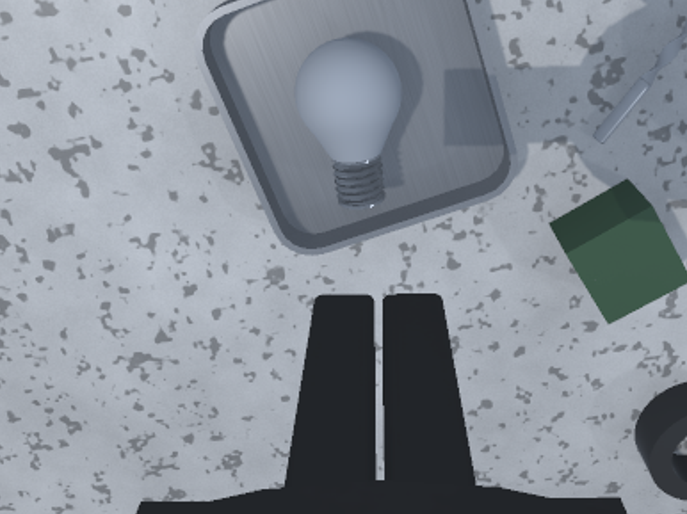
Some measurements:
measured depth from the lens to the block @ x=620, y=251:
0.258 m.
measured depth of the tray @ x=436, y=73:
0.255 m.
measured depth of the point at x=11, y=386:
0.321 m.
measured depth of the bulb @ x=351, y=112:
0.227 m.
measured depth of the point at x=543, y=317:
0.301 m.
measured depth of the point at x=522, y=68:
0.257 m.
